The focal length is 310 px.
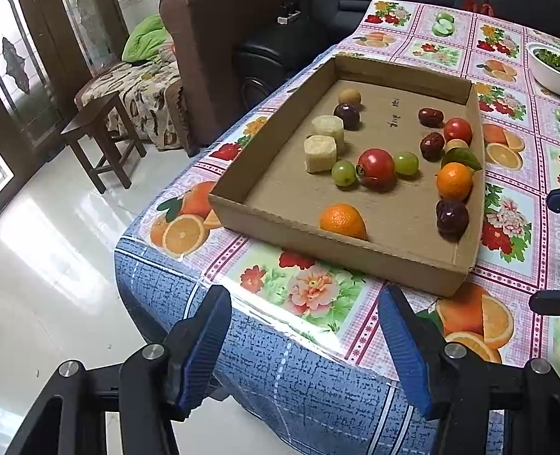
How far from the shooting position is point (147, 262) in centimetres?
25.7

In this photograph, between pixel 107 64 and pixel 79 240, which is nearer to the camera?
pixel 79 240

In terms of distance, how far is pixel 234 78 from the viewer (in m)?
1.416

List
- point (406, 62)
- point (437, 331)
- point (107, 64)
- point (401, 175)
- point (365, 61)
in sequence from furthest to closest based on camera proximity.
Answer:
1. point (107, 64)
2. point (406, 62)
3. point (365, 61)
4. point (401, 175)
5. point (437, 331)

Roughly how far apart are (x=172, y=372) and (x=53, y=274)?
178.3 centimetres

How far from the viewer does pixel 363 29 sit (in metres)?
0.528

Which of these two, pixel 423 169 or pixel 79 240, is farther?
pixel 79 240

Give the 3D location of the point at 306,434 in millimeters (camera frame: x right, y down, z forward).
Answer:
(16, 153, 189)

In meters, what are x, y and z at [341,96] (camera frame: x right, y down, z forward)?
(0.071, -0.155, 0.337)

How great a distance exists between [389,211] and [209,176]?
18.0 centimetres

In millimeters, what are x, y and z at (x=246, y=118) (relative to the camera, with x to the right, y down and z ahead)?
(-45, -143, 387)

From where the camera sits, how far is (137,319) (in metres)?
0.293

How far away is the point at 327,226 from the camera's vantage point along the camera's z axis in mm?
214

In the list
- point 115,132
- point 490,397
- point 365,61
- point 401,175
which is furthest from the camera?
point 115,132

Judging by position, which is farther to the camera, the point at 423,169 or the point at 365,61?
the point at 365,61

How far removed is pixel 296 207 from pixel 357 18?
153.9 centimetres

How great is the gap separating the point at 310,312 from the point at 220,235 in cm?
10.5

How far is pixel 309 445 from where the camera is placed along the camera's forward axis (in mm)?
199

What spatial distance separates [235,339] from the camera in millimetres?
203

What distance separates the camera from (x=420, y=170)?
10.59 inches

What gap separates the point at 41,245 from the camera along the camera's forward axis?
153.9cm

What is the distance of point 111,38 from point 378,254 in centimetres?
346.3

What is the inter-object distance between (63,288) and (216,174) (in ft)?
4.845
